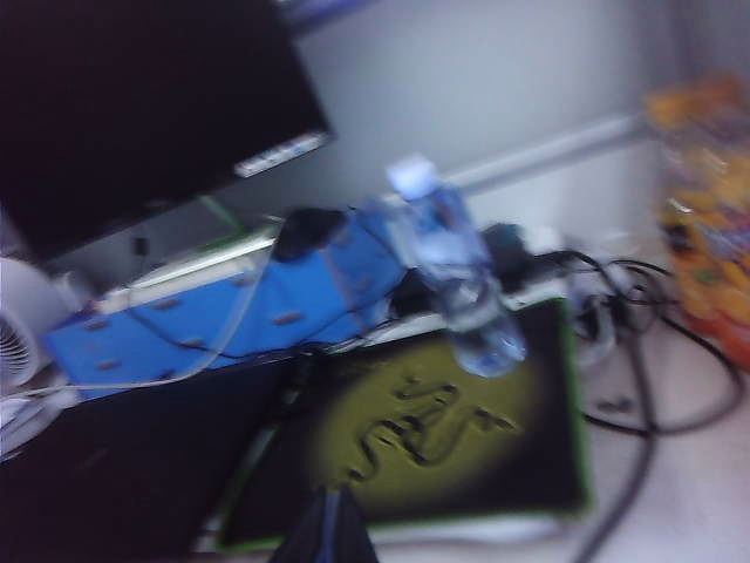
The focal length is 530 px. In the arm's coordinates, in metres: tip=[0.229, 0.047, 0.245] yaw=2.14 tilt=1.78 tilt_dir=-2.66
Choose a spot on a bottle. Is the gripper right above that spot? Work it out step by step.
Bottle: pixel (457, 270)
Going straight down, the gripper lands: below the image
Error right in the image: about 0.034 m
Error up in the image: about 0.317 m
Image right, in the arm's axes = (cos(yaw), sin(yaw)) = (cos(2.14), sin(2.14)) = (-0.539, 0.842)
Image up, in the arm's axes = (-sin(yaw), cos(yaw)) = (-0.842, -0.539)
Move = error right * image right + error up * image up = 0.034 * (-0.539, 0.842) + 0.317 * (-0.842, -0.539) = (-0.285, -0.142) m
Target = tip + move = (0.229, 0.047) + (-0.285, -0.142) = (-0.056, -0.095) m
Length of the move = sqrt((-0.285)^2 + (-0.142)^2) = 0.318 m
Lined up (within 0.02 m)? 0.318 >= 0.02, so no
